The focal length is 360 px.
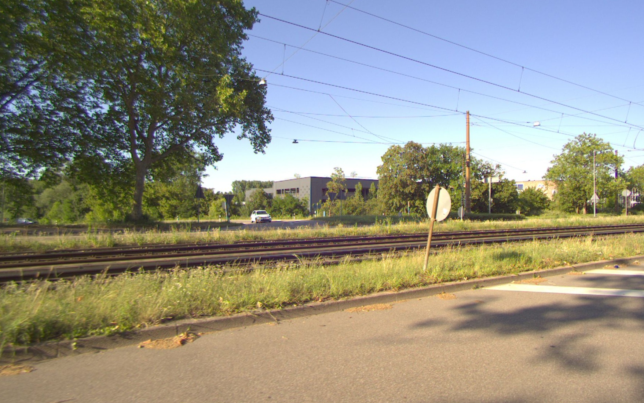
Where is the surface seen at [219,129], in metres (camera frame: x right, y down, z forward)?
(-9.10, -6.18, 32.18)

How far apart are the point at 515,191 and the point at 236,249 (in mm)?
58211

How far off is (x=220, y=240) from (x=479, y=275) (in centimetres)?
850

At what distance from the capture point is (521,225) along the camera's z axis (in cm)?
2087

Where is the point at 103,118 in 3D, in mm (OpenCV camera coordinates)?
(-14563, -5305, 24469)

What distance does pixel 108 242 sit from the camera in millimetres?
10707

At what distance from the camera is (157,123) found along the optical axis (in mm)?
27256

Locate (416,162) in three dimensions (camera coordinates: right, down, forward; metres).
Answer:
(14.68, -5.77, 55.78)

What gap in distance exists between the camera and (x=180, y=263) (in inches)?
314

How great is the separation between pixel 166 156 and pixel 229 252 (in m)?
25.3

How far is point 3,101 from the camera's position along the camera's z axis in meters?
27.0

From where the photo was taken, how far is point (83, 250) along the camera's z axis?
1023 cm

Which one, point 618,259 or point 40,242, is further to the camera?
point 40,242

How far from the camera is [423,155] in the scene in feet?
187

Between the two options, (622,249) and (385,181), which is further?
(385,181)

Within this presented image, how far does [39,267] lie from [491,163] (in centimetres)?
6242

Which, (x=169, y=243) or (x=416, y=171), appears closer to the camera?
(x=169, y=243)

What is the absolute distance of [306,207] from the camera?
75219 mm

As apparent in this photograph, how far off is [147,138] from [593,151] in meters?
67.5

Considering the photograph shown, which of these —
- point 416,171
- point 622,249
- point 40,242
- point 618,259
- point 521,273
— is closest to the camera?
point 521,273

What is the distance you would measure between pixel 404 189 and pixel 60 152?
45811 millimetres

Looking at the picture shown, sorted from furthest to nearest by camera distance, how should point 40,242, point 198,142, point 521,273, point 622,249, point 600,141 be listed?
point 600,141 > point 198,142 > point 40,242 > point 622,249 > point 521,273

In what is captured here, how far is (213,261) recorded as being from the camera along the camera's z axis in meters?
8.36
